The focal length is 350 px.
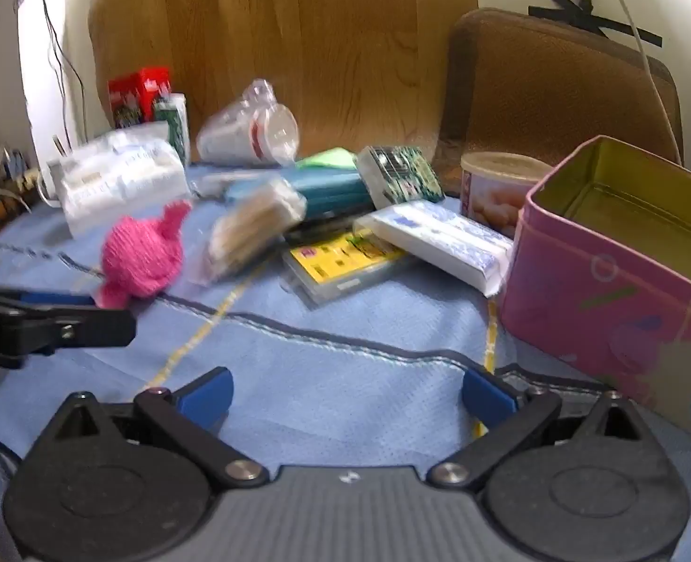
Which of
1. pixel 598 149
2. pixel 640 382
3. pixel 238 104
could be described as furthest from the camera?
pixel 238 104

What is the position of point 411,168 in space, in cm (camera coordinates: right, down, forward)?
(5.3, -9.2, 27.2)

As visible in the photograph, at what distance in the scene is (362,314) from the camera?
0.18m

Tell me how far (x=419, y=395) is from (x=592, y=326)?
8.6 cm

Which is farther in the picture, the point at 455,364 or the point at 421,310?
the point at 421,310

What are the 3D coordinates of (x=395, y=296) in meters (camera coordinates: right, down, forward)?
(0.028, 0.009, 0.195)

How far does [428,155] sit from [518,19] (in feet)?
0.81

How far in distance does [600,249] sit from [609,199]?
27.4cm

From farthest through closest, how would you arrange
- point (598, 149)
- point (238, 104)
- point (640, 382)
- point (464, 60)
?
1. point (238, 104)
2. point (464, 60)
3. point (598, 149)
4. point (640, 382)

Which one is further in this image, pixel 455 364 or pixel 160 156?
pixel 160 156

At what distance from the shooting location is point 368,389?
14.5 cm

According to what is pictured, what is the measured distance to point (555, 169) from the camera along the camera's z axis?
0.554 ft

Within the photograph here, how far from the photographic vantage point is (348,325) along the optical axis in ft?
0.59

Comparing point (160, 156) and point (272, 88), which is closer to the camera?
point (160, 156)

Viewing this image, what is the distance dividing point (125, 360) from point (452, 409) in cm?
16.8

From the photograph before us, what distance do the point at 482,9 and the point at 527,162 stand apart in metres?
0.29

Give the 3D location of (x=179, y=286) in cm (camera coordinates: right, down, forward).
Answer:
(-11.1, 0.3, 21.7)

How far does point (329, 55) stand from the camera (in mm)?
445

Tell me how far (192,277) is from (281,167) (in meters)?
0.29

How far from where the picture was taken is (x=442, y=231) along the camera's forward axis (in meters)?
0.20

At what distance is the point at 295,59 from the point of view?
0.46 meters

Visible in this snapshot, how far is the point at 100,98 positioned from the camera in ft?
1.82

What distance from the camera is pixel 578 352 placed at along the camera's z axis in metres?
0.14
